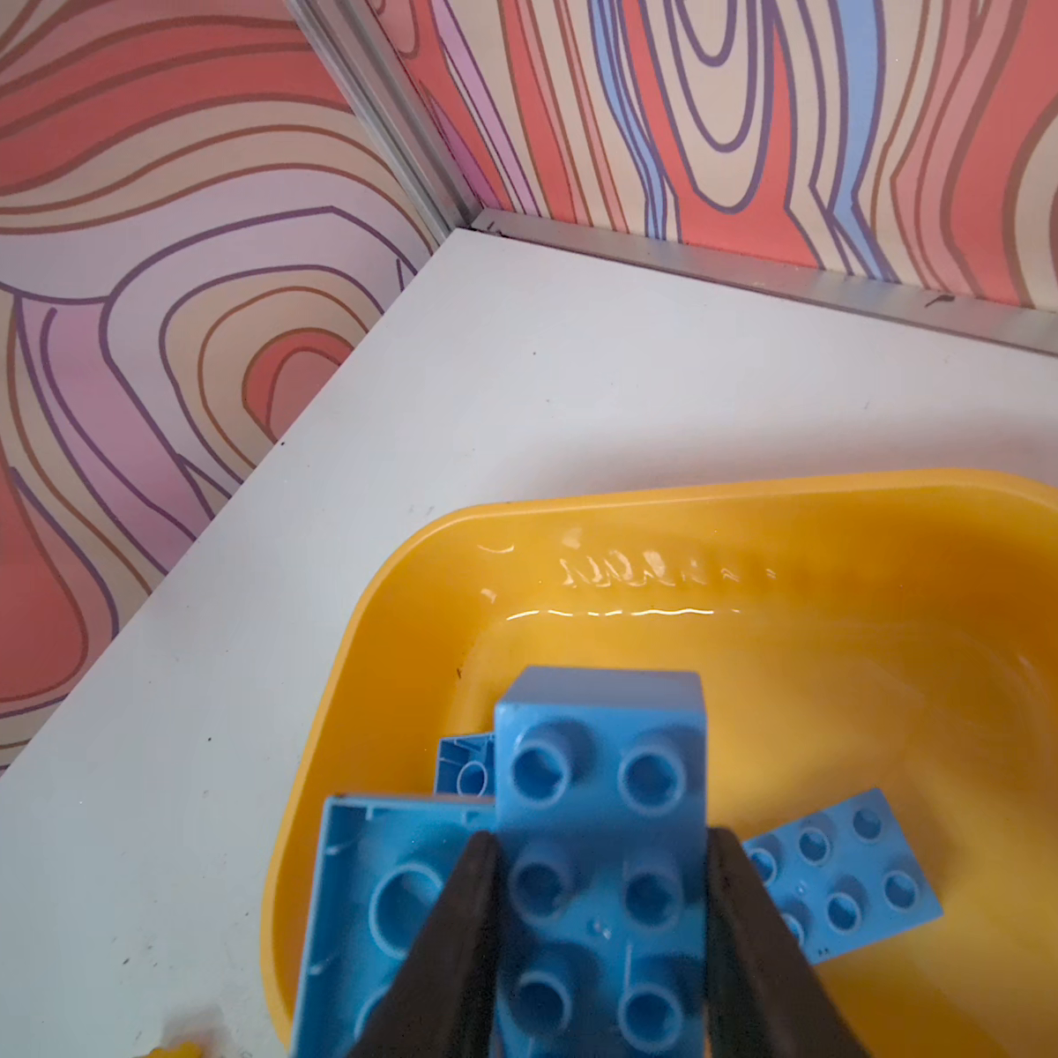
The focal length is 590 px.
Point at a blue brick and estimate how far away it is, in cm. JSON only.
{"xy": [601, 733], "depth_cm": 8.6}
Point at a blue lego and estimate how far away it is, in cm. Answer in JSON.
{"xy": [837, 865], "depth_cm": 16.6}
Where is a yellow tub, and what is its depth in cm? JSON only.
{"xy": [936, 637], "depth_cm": 19.8}
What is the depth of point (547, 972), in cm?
8.1
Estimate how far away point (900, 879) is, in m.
0.161
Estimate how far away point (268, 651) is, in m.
0.334
